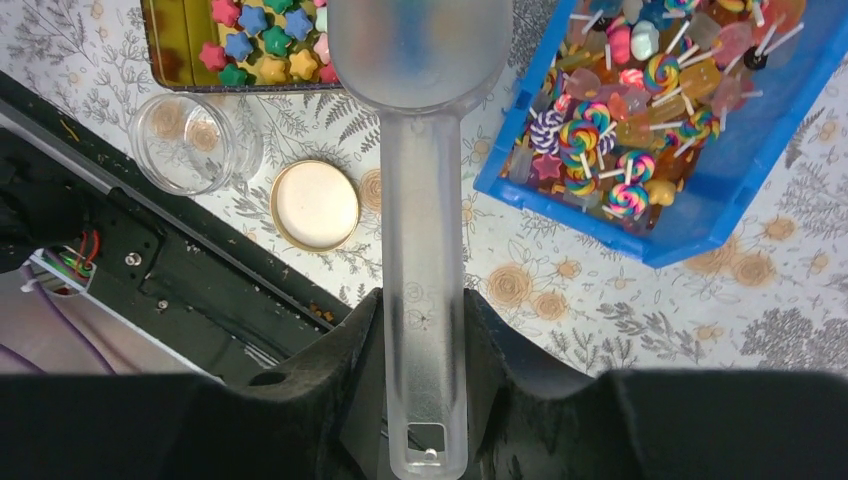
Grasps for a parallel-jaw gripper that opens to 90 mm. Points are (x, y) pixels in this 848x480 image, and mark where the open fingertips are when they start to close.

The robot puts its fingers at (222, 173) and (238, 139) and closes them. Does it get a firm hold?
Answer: No

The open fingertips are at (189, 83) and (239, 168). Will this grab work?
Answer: No

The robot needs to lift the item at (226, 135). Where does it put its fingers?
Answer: [[211, 198], [250, 111]]

